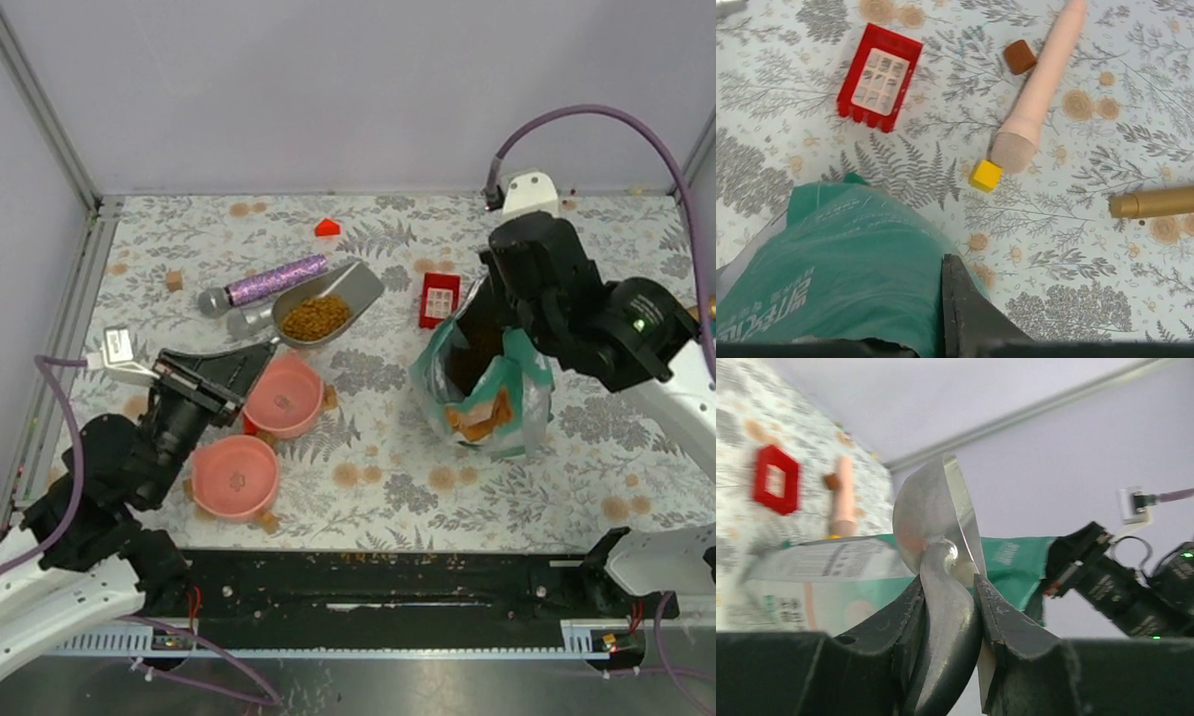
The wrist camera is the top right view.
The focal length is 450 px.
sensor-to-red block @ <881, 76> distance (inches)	20.1
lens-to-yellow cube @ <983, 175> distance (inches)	19.2
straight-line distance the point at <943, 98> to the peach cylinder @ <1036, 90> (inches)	4.1
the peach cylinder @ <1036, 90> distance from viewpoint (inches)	20.2
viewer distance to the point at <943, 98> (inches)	20.6
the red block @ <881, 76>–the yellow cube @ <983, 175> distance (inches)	6.3
